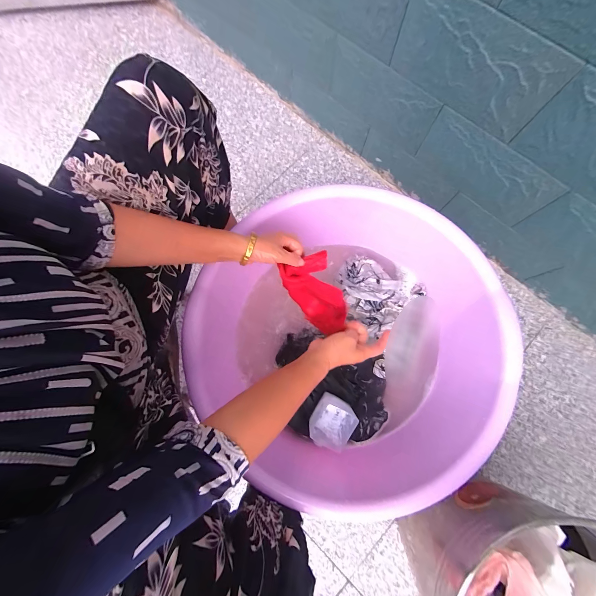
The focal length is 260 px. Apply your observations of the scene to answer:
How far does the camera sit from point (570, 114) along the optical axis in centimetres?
38.3

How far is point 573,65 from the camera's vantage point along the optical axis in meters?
0.347

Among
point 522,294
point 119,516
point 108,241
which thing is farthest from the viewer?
point 522,294

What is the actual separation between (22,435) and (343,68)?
792mm

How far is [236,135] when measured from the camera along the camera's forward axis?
2.498 ft

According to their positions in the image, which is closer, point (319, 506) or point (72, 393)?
point (72, 393)

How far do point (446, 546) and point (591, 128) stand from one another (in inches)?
26.98

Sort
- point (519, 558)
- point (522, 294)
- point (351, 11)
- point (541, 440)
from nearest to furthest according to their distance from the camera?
point (519, 558) < point (351, 11) < point (541, 440) < point (522, 294)

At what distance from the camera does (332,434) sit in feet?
1.761

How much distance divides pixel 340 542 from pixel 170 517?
53.0cm

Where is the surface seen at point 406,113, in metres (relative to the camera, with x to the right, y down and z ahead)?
(0.235, -0.398, 0.553)

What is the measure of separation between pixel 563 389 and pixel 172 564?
836mm

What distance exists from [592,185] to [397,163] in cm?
37.2

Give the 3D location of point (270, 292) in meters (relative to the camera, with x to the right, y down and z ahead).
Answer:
(-0.066, -0.013, 0.612)

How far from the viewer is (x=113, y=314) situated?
1.049 feet

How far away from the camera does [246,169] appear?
74.2cm

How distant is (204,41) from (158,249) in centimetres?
88.8

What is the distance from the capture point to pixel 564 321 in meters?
0.638

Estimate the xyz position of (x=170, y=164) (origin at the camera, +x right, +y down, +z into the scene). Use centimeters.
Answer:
(-16.7, -17.4, 33.5)

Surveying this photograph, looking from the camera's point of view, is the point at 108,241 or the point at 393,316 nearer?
the point at 108,241

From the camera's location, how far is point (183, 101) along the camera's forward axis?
0.312 m

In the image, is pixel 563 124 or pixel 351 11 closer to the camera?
pixel 563 124

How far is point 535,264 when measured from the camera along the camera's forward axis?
0.597 metres
